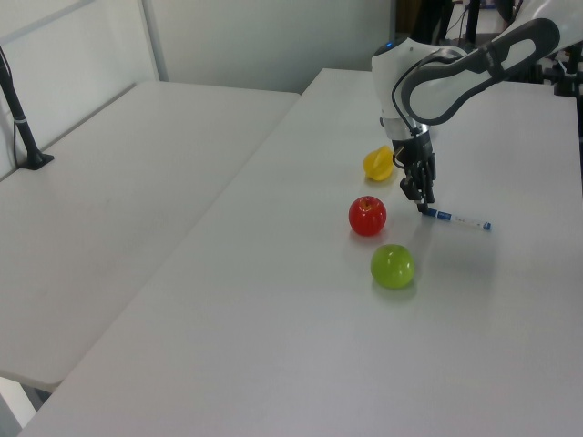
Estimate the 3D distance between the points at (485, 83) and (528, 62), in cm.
6.9
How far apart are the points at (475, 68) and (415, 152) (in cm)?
24.1
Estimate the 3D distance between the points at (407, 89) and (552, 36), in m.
0.229
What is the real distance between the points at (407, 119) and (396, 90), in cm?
6.1
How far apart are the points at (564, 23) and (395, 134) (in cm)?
34.7
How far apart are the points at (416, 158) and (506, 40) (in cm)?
30.3
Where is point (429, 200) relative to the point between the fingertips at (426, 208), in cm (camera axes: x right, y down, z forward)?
0.7, -1.6, 0.6
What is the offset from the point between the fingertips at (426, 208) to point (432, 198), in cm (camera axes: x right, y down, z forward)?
1.2, -2.0, -0.1
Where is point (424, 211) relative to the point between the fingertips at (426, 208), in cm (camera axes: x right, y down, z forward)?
-1.0, 0.8, -2.5
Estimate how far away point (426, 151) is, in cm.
109.8
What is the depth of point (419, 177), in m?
1.130
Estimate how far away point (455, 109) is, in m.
0.929
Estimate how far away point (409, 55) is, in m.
1.004
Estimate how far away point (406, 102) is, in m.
0.953
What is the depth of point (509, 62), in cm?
86.2
